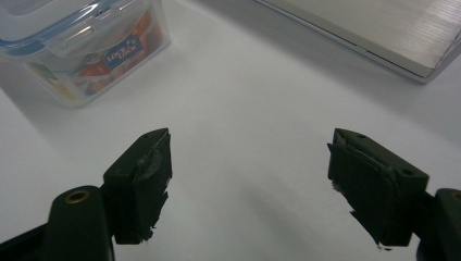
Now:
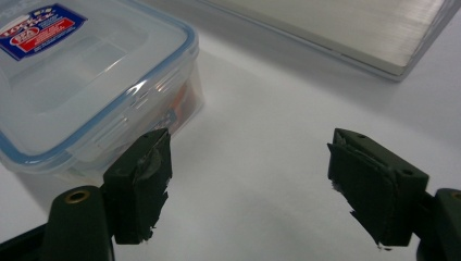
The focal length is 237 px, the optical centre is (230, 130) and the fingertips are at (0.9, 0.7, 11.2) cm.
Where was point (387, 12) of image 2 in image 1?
[418, 10]
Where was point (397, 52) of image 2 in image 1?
[426, 53]
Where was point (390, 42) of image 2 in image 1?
[420, 42]
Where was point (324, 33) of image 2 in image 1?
[350, 27]
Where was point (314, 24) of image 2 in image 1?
[340, 17]
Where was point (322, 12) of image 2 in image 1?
[349, 5]
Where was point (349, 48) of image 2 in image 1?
[376, 45]
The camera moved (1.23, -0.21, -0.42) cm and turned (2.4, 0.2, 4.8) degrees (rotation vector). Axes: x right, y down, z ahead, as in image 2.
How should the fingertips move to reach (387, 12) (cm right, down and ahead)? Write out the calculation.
In image 1: (418, 10)
Lens distortion: small
Without the rotation = (418, 10) rotated by (-2.4, -0.2, -4.8) degrees = (403, 8)
Parallax in x = 403 - 387 = 16 px
Pixels from centre = 403 - 230 = 173 px
Depth = (focal length × move right - pixels from centre × move ahead) / parallax = (237 × 1.23 - 173 × (-0.42)) / 16 = (291.51 - (-72.66)) / 16 = 364.17 / 16 = 22.8 cm
Right of the camera ≈ 15.3 cm
Down from the camera ≈ -11.5 cm
Offset = (right, down, depth) - fingertips = (15.3, -11.5, 22.8) - (0.9, 0.7, 11.2) = (14.4, -12.2, 11.6) cm
Would closing now pinch that exact spot? no
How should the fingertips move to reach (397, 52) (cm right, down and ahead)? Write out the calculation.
In image 1: (426, 53)
Lens distortion: small
Without the rotation = (426, 53) rotated by (-2.4, -0.2, -4.8) degrees = (415, 48)
Parallax in x = 415 - 397 = 18 px
Pixels from centre = 415 - 230 = 185 px
Depth = (focal length × move right - pixels from centre × move ahead) / parallax = (237 × 1.23 - 185 × (-0.42)) / 18 = (291.51 - (-77.7)) / 18 = 369.21 / 18 = 20.5 cm
Right of the camera ≈ 14.6 cm
Down from the camera ≈ -6.8 cm
Offset = (right, down, depth) - fingertips = (14.6, -6.8, 20.5) - (0.9, 0.7, 11.2) = (13.7, -7.5, 9.3) cm
Would closing now pinch that exact spot? no
